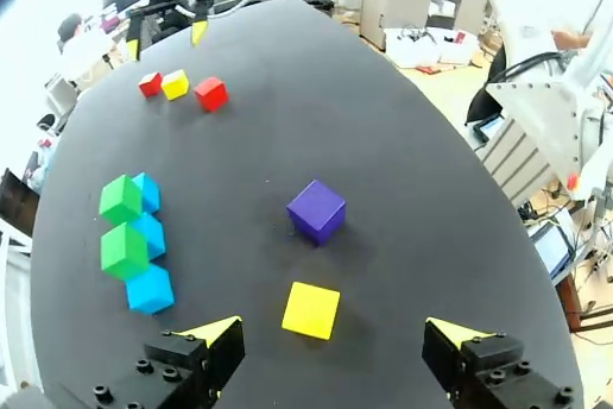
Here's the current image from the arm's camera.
Estimate the yellow cube near x=311, y=307's real width, not how big it looks in the image. Answer: I'd estimate 30mm.
Camera-to-blue cube near x=150, y=290 range? Answer: About 150mm.
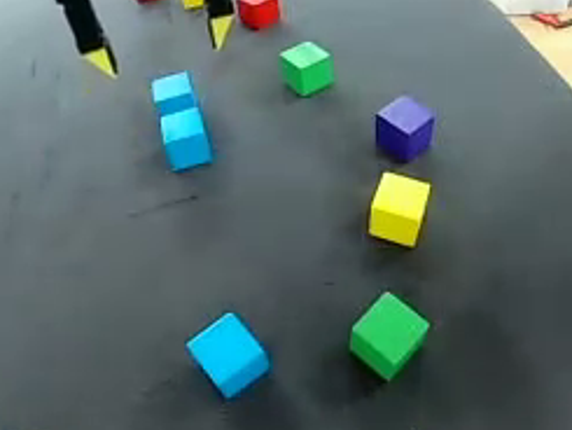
Camera-to-yellow cube near x=398, y=211 range? Answer: About 277mm.
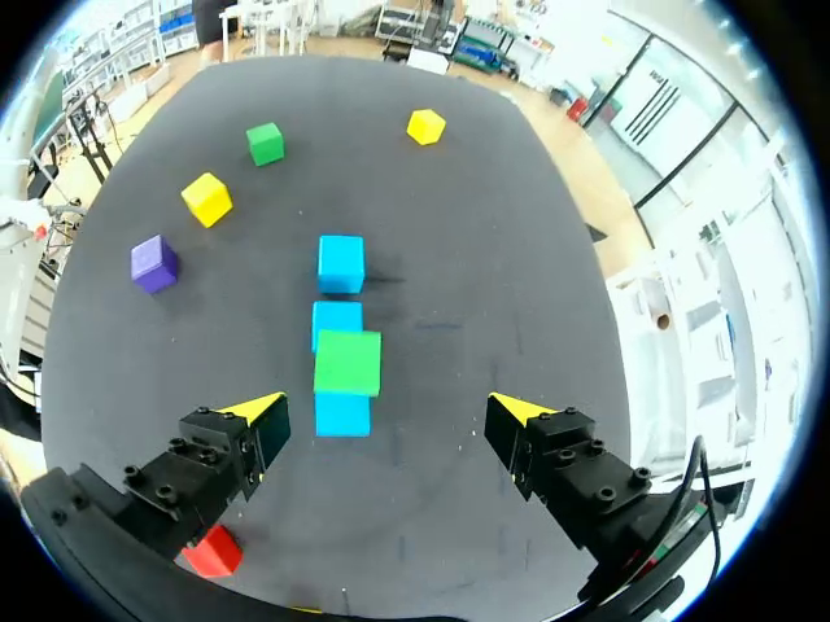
Camera-to-blue cube near x=341, y=266 range? Answer: About 174mm.
